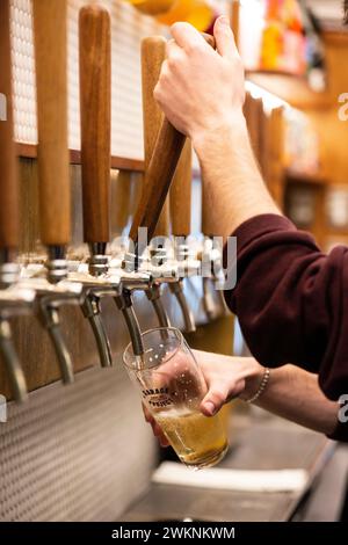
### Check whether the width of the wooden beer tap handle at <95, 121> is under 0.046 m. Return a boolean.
True

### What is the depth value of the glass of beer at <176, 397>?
1.28 m

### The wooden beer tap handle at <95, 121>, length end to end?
0.23 m

